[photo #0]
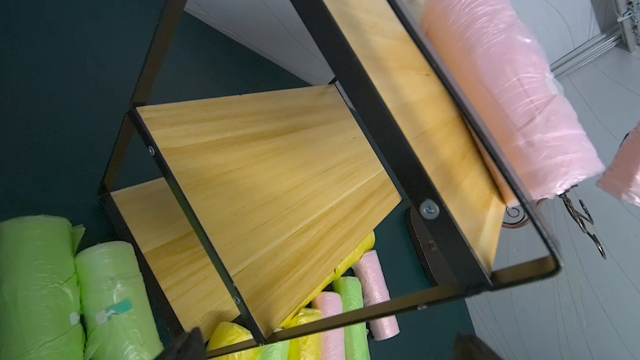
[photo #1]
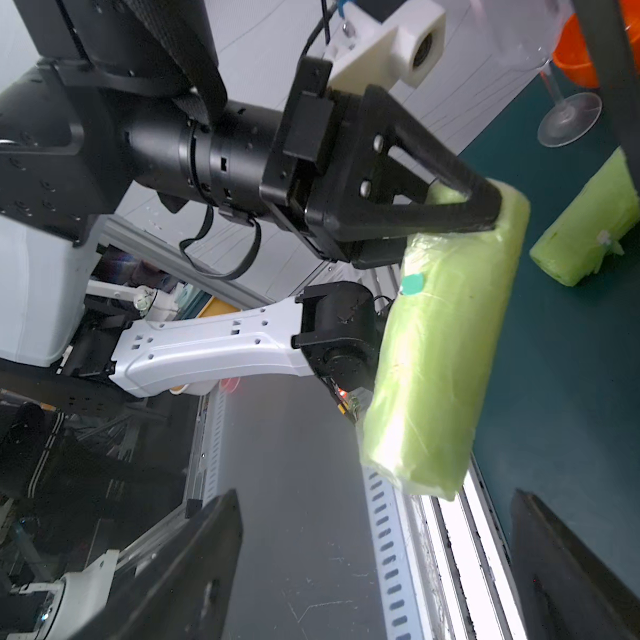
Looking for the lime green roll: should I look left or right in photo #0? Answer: left
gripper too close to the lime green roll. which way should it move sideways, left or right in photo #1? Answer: left
